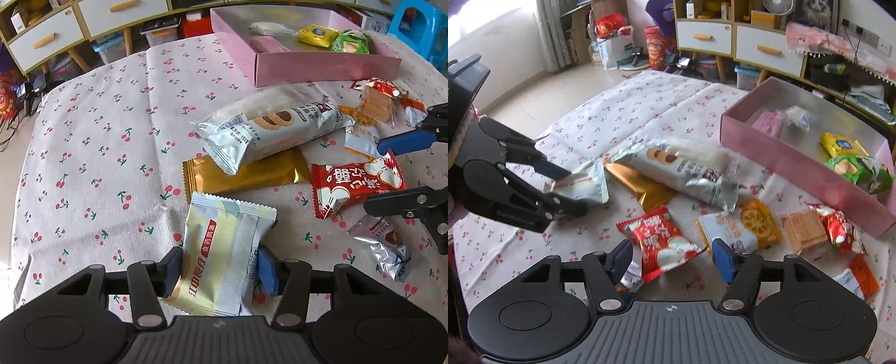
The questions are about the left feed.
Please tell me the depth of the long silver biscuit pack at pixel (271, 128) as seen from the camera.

Approximately 17.3 centimeters.

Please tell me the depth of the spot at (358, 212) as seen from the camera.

Approximately 17.2 centimeters.

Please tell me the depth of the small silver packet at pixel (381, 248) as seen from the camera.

Approximately 14.1 centimeters.

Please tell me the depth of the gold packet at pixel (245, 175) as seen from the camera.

Approximately 18.4 centimeters.

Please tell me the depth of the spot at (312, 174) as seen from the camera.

Approximately 18.6 centimeters.

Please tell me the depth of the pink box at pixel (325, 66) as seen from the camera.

Approximately 24.5 centimeters.

